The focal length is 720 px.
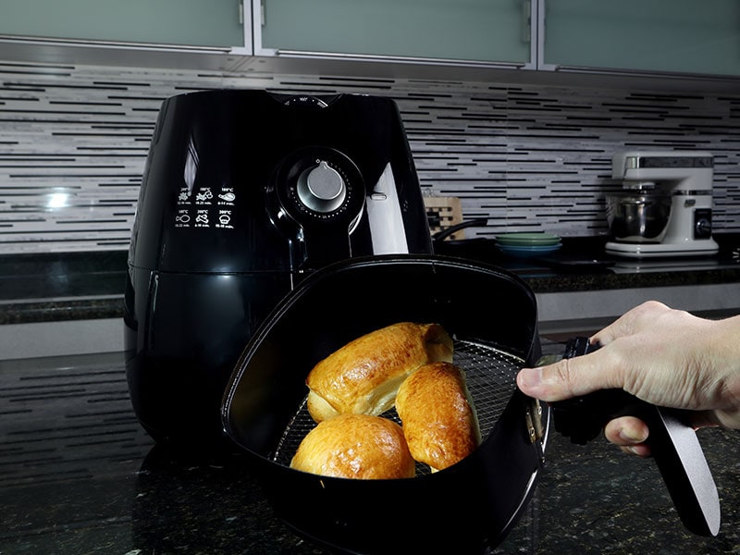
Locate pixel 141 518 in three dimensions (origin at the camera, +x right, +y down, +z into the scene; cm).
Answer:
(-14, 15, 45)

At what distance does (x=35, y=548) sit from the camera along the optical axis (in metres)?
0.41

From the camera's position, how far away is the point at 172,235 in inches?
21.1

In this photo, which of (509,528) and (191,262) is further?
(191,262)

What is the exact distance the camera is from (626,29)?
214cm

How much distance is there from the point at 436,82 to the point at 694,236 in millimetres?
928

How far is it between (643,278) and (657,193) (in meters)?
0.42

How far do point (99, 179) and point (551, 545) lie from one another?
74.5 inches

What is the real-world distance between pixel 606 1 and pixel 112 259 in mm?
1620

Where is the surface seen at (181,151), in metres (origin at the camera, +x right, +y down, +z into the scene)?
(-0.14, -0.10, 0.55)

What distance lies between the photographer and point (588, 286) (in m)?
1.79

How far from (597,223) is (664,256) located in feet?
1.31

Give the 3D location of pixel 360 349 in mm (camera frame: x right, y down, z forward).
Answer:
(-6, 42, 427)

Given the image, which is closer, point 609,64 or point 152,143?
point 152,143

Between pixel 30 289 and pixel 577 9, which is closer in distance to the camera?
pixel 30 289

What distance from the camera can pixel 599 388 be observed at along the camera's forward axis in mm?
349

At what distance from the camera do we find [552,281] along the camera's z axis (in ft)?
5.69

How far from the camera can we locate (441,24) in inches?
77.2

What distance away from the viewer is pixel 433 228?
6.81ft

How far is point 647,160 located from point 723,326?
6.09 feet

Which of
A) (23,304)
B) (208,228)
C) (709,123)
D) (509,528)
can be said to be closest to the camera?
(509,528)

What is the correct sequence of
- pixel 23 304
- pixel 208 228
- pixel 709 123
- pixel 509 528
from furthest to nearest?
pixel 709 123 → pixel 23 304 → pixel 208 228 → pixel 509 528

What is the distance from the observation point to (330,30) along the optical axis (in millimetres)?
1886
